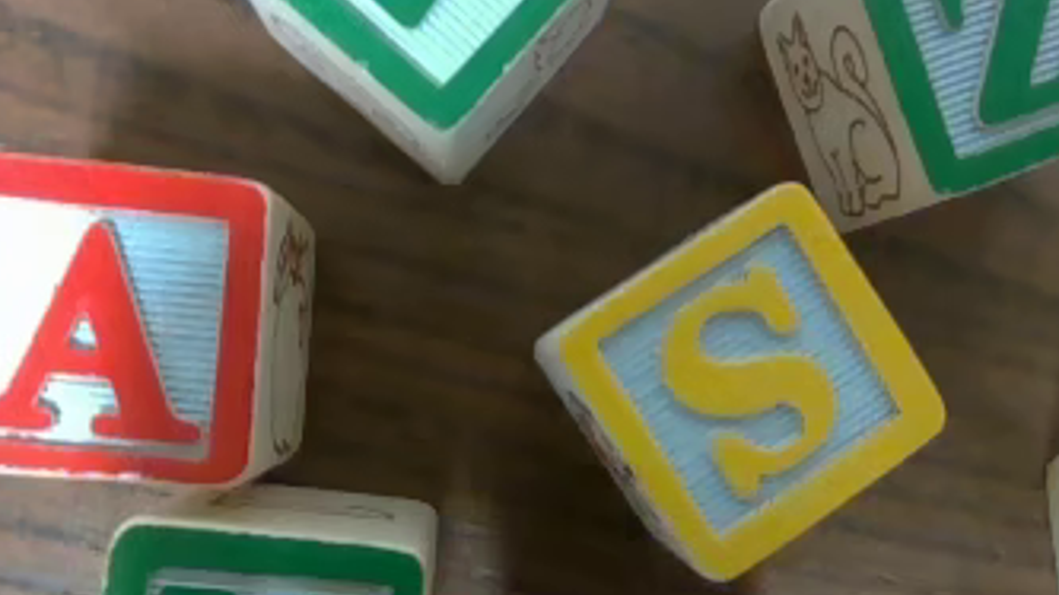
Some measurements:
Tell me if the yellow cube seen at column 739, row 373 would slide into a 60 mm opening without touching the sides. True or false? true
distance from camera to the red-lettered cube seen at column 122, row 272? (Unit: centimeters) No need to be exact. 9 cm
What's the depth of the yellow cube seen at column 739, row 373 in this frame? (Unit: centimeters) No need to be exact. 10 cm
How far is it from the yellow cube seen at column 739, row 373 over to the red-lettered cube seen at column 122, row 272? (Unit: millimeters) 59 mm
